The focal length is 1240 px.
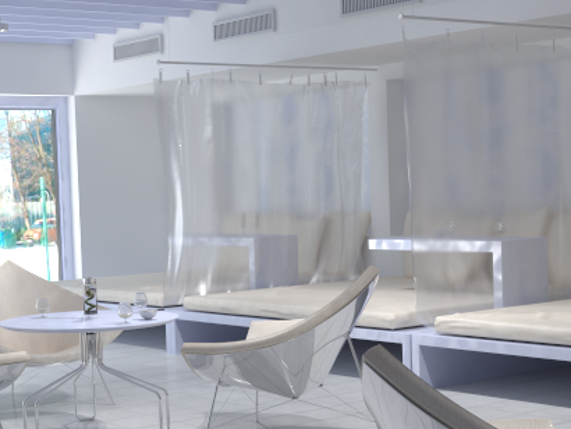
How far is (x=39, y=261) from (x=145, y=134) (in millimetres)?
2168

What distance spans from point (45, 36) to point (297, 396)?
6073 millimetres

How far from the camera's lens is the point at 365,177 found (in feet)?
32.9

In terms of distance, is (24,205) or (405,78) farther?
(24,205)

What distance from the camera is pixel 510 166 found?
281 inches

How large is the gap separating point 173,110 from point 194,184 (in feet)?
1.74

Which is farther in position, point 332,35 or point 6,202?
point 6,202

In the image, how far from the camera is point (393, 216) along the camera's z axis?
957cm

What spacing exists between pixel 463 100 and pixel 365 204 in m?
3.15

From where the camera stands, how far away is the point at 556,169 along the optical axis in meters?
7.46

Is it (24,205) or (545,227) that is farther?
(24,205)

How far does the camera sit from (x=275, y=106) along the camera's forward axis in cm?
897

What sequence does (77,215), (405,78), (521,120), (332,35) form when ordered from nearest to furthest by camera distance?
1. (405,78)
2. (521,120)
3. (332,35)
4. (77,215)

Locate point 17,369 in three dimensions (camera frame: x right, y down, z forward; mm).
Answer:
(-1102, 639, 4988)

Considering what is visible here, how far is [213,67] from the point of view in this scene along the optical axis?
9.50m

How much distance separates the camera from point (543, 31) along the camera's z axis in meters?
7.87

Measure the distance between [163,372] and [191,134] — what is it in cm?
181

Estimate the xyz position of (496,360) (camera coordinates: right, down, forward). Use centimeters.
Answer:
(117, 81, 700)

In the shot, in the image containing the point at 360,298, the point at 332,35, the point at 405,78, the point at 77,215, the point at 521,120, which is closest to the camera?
the point at 360,298

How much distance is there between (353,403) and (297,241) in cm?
289

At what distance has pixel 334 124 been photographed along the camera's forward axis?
925cm

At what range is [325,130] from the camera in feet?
30.3

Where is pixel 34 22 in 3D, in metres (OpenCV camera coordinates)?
(-1.97, -1.50, 9.59)
